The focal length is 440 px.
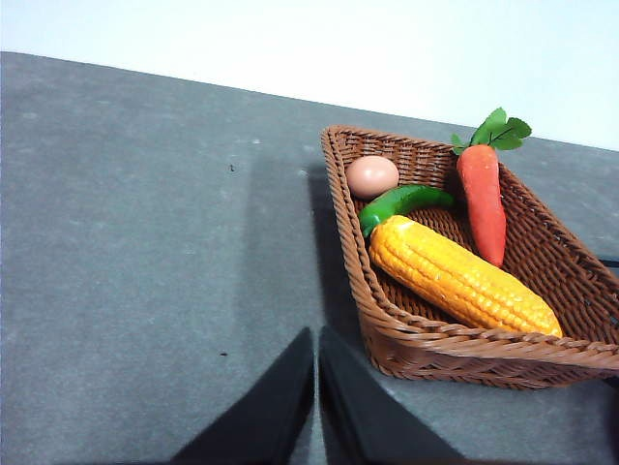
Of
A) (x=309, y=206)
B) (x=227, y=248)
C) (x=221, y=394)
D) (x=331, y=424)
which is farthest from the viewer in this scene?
(x=309, y=206)

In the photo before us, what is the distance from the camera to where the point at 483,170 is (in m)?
0.43

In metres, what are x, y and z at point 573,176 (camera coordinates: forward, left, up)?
(0.685, -0.397, 0.087)

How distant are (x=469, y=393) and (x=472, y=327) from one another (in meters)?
0.04

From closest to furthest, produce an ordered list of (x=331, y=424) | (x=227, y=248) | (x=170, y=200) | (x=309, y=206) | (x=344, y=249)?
1. (x=331, y=424)
2. (x=344, y=249)
3. (x=227, y=248)
4. (x=170, y=200)
5. (x=309, y=206)

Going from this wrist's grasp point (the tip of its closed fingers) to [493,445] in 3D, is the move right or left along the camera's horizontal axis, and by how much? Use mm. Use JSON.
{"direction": "right", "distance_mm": 100}

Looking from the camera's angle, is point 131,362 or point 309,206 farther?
point 309,206

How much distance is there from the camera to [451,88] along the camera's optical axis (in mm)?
762

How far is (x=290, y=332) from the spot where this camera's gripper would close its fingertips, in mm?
172

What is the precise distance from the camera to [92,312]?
0.885 feet

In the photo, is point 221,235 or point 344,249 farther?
point 221,235

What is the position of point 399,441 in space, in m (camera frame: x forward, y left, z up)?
(0.071, -0.013, -0.033)

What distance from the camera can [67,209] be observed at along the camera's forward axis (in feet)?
1.15

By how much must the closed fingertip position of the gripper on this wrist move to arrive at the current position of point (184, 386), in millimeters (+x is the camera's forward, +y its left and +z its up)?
(118, 73, -54)

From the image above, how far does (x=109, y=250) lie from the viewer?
12.61 inches

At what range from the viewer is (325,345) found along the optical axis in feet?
0.36

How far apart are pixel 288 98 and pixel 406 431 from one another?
2.289 feet

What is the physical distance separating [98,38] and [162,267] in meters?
0.48

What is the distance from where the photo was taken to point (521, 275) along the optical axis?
14.34 inches

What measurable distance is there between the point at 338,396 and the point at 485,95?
2.626 ft

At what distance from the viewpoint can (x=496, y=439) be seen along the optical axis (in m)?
0.26

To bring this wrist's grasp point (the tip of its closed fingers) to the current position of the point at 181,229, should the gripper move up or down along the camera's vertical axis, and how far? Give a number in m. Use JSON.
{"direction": "up", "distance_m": 0.033}

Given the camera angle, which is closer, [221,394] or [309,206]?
[221,394]

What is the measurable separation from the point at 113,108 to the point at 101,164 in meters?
0.15

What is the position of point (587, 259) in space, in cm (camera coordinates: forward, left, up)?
(32.4, -19.9, -1.9)

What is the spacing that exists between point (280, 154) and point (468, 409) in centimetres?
35.4

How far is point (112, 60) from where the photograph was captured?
2.138 ft
